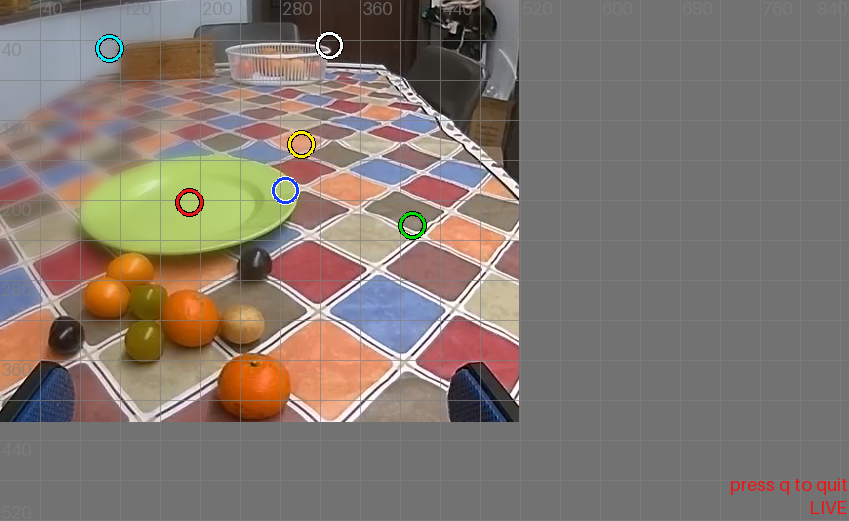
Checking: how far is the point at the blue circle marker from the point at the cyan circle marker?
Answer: 198.1 cm
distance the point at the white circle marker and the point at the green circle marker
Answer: 231.0 cm
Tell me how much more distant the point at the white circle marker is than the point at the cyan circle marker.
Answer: 40.7 cm
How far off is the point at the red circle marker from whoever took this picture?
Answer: 48.1 cm
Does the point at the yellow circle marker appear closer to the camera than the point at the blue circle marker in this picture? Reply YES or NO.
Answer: NO
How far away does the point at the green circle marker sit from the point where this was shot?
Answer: 43.9 cm
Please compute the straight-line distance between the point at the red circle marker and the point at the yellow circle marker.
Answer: 23.6 cm
